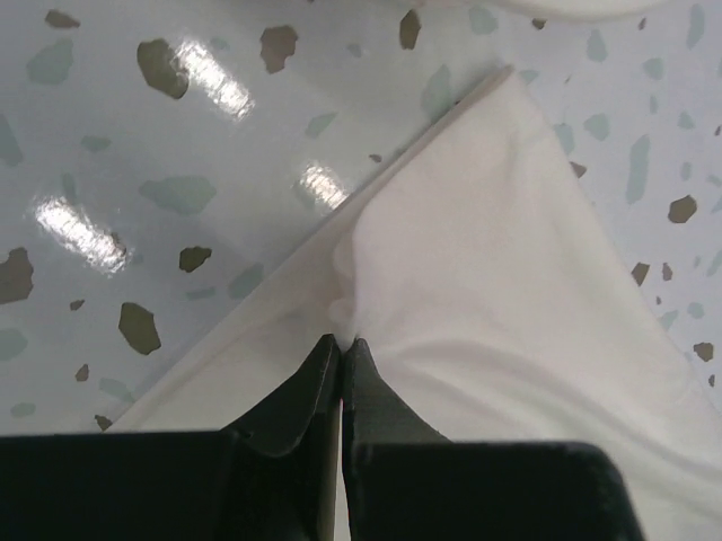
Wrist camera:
From the surface at <290, 87> to the surface at <696, 318> it is 249mm.
The distance from the camera to the surface at <290, 87> is 158mm.
Compared with the surface at <73, 83>, the surface at <135, 333> is farther from the lens by 23mm.
Measured from the camera, the surface at <430, 161> is 176mm away.
The depth of the surface at <696, 318> is 246mm.
